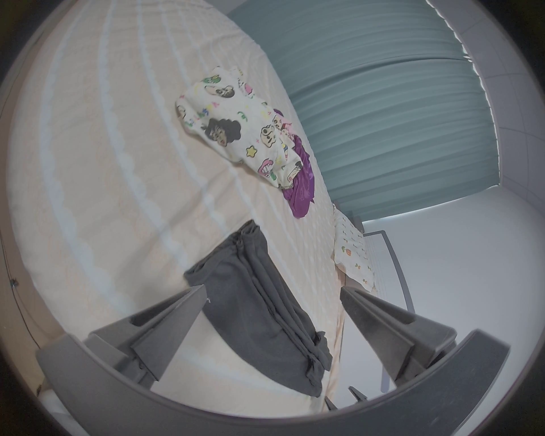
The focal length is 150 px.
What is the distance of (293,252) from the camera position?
384mm

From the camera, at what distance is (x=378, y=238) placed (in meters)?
1.23

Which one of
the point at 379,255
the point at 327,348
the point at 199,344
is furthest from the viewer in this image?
the point at 379,255

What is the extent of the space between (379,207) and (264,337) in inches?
72.39

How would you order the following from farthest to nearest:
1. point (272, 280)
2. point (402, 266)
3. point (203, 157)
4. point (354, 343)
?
point (402, 266) > point (354, 343) > point (272, 280) > point (203, 157)

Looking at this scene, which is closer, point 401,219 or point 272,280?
point 272,280

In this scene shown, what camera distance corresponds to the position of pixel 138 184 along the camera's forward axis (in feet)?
0.38

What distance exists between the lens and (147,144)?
0.13 m

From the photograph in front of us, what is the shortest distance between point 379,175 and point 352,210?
0.52 meters

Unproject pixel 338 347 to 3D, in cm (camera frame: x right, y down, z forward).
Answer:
(35.2, 68.3, 58.3)

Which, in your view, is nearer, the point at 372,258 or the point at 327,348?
the point at 327,348

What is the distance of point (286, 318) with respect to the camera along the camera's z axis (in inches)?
9.96

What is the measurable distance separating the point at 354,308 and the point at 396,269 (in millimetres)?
1202

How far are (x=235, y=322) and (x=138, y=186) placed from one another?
0.20 m

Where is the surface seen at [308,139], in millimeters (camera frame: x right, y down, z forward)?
(390, -835, 1427)

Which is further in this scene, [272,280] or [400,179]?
[400,179]

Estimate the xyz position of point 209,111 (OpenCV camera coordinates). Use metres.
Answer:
(-0.092, -0.157, 0.178)

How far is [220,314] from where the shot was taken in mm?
153

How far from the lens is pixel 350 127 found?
4.016ft

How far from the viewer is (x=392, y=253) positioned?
99.4 cm

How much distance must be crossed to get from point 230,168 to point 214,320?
0.23 m

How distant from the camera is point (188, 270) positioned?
144mm

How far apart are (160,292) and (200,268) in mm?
50
